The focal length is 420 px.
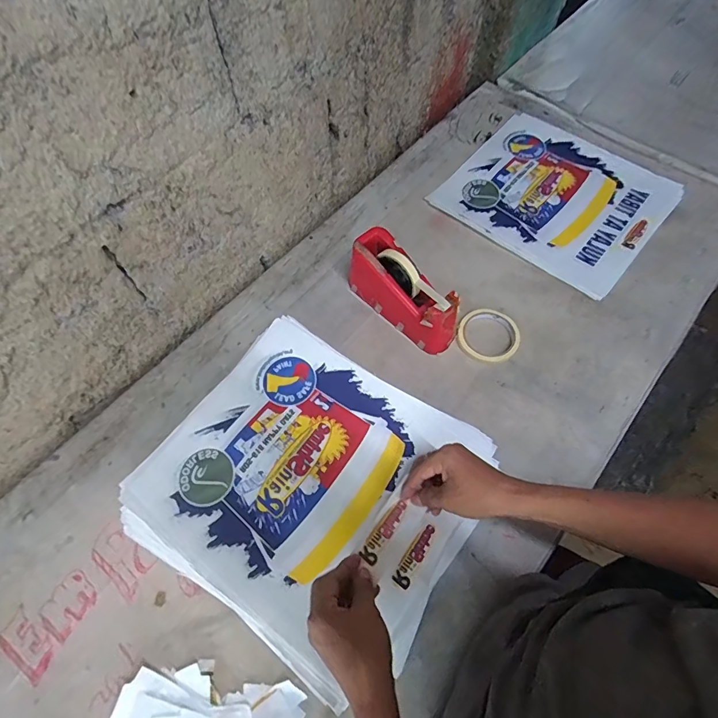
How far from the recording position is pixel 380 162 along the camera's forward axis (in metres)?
0.921

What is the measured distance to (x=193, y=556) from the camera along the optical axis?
504mm

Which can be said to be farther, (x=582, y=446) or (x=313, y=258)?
(x=313, y=258)

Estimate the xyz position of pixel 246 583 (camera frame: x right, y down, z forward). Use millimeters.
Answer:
(-133, 264, 491)

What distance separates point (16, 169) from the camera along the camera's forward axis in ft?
1.298

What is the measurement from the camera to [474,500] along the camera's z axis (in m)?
0.425

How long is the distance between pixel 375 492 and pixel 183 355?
1.243ft

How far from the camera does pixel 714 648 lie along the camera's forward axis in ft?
0.877

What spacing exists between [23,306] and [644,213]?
0.978 metres

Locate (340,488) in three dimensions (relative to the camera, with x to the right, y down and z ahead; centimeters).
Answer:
(-2.4, 16.6, 53.4)

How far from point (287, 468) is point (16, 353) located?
0.358 m

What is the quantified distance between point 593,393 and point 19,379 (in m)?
0.791

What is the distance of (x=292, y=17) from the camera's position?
0.547 metres

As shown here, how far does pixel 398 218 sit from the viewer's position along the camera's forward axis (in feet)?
2.650

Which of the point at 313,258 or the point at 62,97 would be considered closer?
the point at 62,97

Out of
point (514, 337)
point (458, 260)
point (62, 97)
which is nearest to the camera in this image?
point (62, 97)

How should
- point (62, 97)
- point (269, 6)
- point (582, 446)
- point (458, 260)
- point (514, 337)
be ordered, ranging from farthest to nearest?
point (458, 260), point (514, 337), point (582, 446), point (269, 6), point (62, 97)

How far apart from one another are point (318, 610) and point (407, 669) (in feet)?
0.601

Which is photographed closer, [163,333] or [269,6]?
[269,6]

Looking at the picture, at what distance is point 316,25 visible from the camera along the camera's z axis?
0.583m

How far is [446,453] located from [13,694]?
0.577 meters

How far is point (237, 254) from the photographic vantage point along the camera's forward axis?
711mm

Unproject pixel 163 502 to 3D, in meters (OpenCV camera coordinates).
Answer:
(-0.252, 0.184, 0.535)
